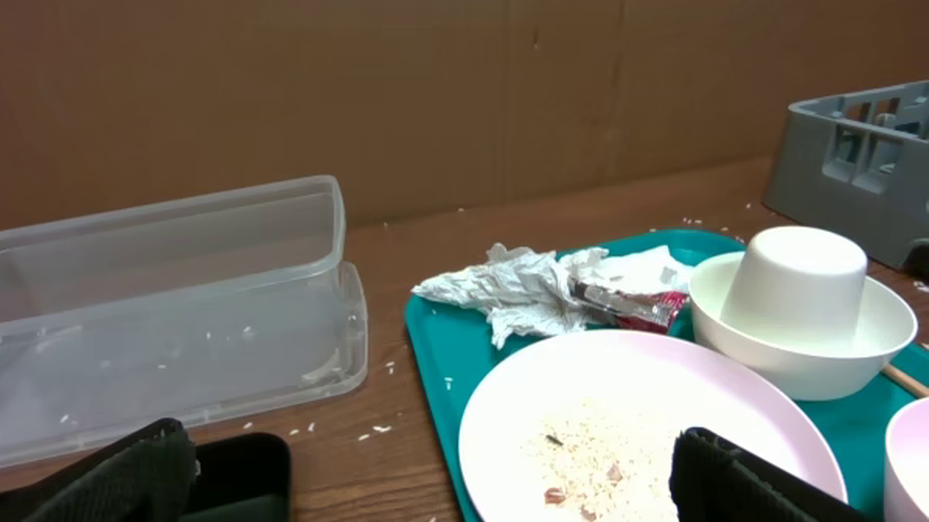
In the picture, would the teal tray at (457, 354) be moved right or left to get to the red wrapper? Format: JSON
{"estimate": "right"}
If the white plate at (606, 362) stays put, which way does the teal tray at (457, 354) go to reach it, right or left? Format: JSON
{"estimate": "right"}
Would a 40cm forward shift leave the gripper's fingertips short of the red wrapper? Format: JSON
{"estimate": false}
